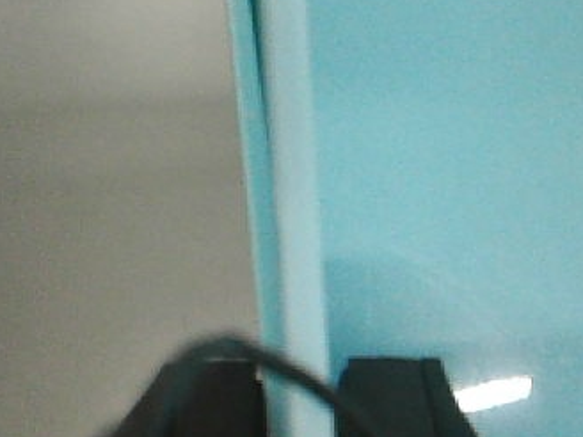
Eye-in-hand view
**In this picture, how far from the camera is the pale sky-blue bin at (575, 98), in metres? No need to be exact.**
0.18 m

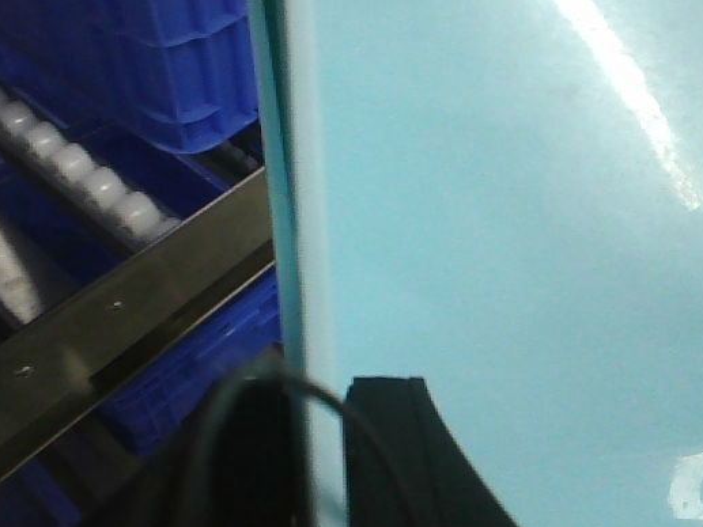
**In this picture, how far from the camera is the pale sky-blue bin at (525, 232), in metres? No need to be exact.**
0.18 m

